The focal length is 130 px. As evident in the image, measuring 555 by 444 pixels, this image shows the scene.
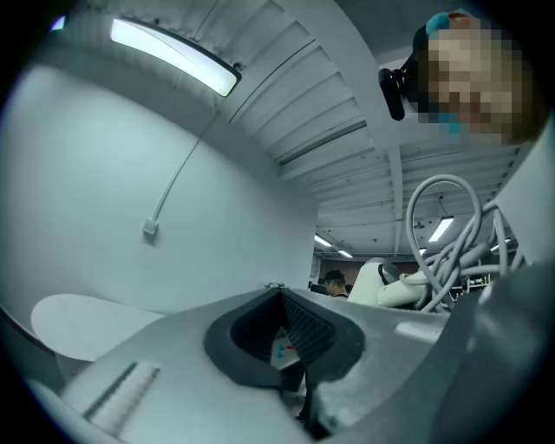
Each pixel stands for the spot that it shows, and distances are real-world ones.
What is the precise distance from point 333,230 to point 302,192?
187.4cm

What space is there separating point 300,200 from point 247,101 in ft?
4.758

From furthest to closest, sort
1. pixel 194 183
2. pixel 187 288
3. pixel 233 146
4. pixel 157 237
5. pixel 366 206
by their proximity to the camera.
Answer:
1. pixel 366 206
2. pixel 233 146
3. pixel 194 183
4. pixel 187 288
5. pixel 157 237

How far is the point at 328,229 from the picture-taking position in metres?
3.393

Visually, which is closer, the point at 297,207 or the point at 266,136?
the point at 266,136

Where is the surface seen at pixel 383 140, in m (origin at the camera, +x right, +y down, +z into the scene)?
(0.930, -0.735, 0.866)

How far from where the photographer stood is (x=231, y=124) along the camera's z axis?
1.301 meters

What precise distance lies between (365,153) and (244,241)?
1.709 meters

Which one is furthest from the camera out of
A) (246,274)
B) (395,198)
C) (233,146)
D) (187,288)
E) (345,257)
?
(345,257)

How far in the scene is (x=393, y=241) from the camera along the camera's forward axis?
11.027 feet

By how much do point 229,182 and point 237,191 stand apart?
113 mm

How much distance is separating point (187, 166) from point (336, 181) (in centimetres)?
190.7

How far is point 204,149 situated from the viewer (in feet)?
3.418

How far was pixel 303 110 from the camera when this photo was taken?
1.060 metres

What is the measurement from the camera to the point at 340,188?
1977mm

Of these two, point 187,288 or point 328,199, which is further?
point 328,199

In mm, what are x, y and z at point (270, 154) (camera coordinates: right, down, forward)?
(-123, -919, 1658)

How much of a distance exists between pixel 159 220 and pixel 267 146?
1450 mm

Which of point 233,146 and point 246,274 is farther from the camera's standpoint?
point 233,146

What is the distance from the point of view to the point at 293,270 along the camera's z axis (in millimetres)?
1595

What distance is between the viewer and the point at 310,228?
202.5 cm

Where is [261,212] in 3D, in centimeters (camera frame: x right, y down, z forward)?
(-19.2, -11.2, 140.4)

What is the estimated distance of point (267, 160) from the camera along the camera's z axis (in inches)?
63.63
